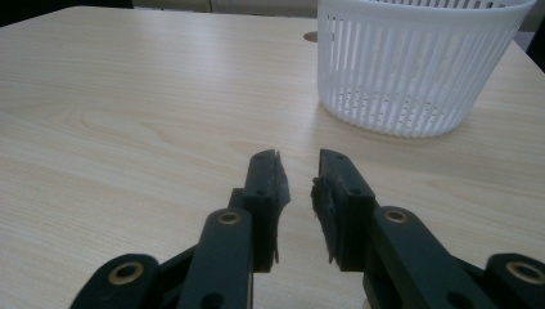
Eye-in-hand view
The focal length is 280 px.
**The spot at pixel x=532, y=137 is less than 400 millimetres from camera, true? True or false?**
True.

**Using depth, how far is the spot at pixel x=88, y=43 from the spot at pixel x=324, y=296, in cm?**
Approximately 43.9 centimetres.

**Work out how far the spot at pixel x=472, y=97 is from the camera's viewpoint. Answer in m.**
Approximately 0.194 metres.

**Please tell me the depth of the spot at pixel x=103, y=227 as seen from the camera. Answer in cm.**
Approximately 15.9 centimetres.

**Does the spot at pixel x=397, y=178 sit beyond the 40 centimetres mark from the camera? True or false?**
False.

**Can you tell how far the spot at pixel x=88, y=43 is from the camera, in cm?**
Approximately 38.5 centimetres.

